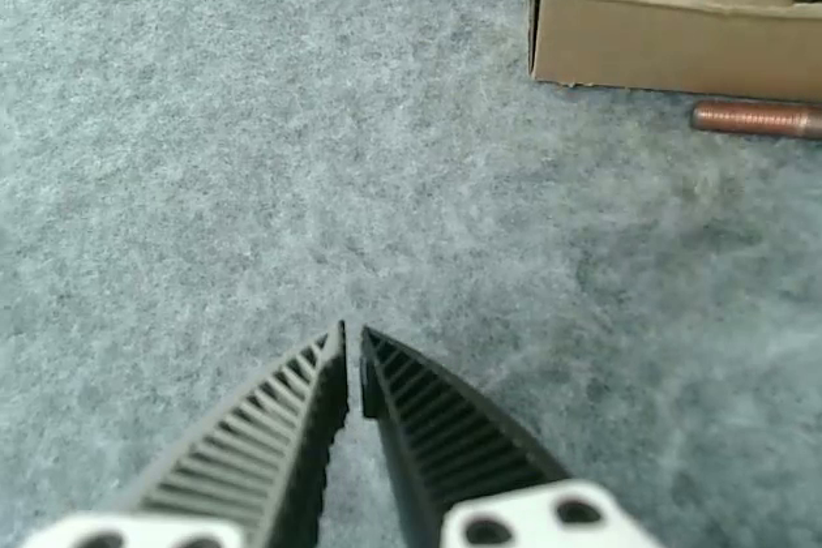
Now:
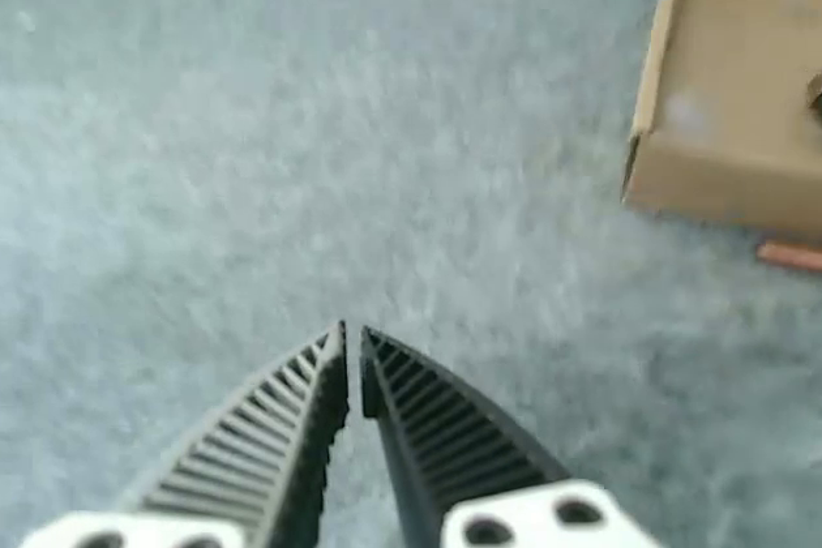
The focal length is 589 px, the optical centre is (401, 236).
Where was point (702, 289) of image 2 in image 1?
[631, 169]
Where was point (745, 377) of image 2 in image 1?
[688, 266]
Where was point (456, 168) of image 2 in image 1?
[334, 65]
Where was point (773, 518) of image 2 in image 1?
[734, 428]
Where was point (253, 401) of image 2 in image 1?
on the gripper
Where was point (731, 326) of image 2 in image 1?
[667, 209]
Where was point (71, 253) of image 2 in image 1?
out of view
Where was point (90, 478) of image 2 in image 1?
out of view
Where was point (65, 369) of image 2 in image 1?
out of view
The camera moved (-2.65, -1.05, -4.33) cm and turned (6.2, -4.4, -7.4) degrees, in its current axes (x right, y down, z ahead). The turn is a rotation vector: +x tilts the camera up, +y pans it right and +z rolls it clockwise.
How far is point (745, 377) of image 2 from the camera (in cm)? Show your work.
In image 1: (688, 266)
Lens distortion: small
With the camera's turn undone = (688, 266) rotated by (-6.2, 4.4, 7.4) degrees = (740, 375)
Shift in x = 740 - 745 = -5 px, too small to triangulate
Depth: about 20.8 cm
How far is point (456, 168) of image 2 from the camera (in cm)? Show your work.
In image 1: (334, 65)
Lens distortion: small
With the camera's turn undone = (334, 65) rotated by (-6.2, 4.4, 7.4) degrees = (398, 129)
Shift in x = 398 - 456 = -58 px
Pixels from centre = 398 - 401 = -3 px
Depth = (focal length * move right - pixels from centre * move ahead) / shift = (589 * (-2.65) - (-3) * (-4.33)) / (-58) = (-1560.85 - 12.99) / (-58) = -1573.84 / (-58) = 27.1 cm
